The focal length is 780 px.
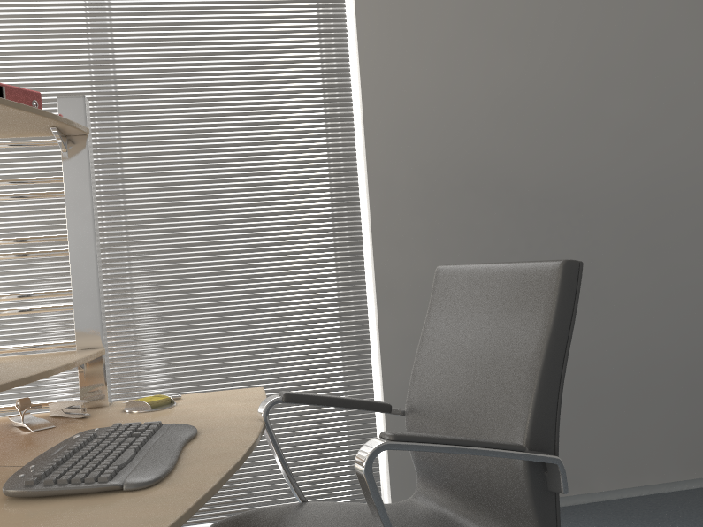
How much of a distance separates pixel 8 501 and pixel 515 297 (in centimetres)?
99

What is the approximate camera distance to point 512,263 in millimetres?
1630

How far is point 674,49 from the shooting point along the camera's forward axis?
11.0 ft

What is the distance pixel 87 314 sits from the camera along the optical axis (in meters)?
2.09

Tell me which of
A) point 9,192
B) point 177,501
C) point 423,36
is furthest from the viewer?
point 423,36

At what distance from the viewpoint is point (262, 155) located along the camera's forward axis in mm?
3099

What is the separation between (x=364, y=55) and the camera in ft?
10.2

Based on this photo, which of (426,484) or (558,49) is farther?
(558,49)

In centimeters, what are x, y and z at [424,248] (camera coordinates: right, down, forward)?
(29, -6, 315)

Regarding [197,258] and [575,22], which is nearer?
[197,258]

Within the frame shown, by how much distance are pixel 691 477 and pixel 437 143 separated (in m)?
1.80

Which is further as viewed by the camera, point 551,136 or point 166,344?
point 551,136

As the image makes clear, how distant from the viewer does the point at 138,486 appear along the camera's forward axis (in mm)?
1256

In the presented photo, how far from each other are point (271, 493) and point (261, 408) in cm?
146

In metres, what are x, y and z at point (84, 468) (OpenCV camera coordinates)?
(-0.45, 0.35, 1.32)

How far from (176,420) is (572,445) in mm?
1984

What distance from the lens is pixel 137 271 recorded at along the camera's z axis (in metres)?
3.02

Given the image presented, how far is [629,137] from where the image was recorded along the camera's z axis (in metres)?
3.31

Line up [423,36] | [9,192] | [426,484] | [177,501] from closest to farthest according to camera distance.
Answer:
[177,501] → [426,484] → [9,192] → [423,36]

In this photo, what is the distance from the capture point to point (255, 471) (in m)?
3.09

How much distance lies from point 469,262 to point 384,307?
1.30 ft

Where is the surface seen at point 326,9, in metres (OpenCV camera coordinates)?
(-0.10, -1.02, 3.15)

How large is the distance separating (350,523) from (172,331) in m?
1.62
